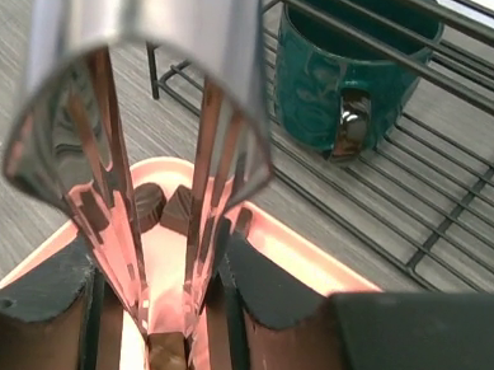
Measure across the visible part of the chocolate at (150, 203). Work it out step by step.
Real span ≈ 2.8 cm
Endpoints: (148, 183), (153, 226)
Span in pixels = √((153 - 148)² + (226 - 183)²) = 43 px
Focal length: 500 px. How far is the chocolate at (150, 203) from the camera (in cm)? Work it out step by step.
Depth = focal length · real span / span in pixels = 500 · 2.8 / 43 = 32.6 cm
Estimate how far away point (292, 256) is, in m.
0.29
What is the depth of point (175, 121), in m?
0.37
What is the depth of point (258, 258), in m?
0.10
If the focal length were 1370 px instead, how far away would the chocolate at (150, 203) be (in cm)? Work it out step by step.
Depth = focal length · real span / span in pixels = 1370 · 2.8 / 43 = 89.2 cm
